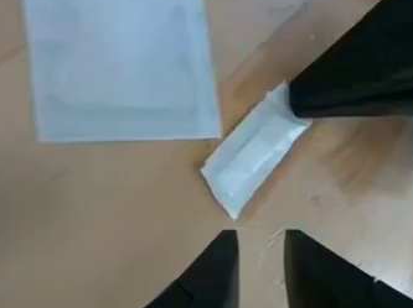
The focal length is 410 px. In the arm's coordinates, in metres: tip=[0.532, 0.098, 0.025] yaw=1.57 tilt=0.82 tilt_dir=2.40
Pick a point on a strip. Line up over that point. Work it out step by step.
Strip: pixel (252, 162)
Spot straight below the gripper: (209, 255)
Offset right in the picture ~ 0.017 m
Offset up in the picture ~ 0.034 m
Picture right, in the arm's axes = (cos(yaw), sin(yaw)) = (cos(1.57), sin(1.57)) = (0.001, 1.000)
Picture up, in the arm's axes = (-sin(yaw), cos(yaw)) = (-1.000, 0.001)
Move = offset right * picture right + offset up * picture up = 0.017 * (0.001, 1.000) + 0.034 * (-1.000, 0.001) = (-0.034, 0.017) m
New position = tip + move = (0.532, 0.098) + (-0.034, 0.017) = (0.498, 0.115) m
Distance to move = sqrt((-0.034)**2 + 0.017**2) = 0.038 m
Lined up before moving (within 0.02 m)? 0.038 >= 0.02, so no
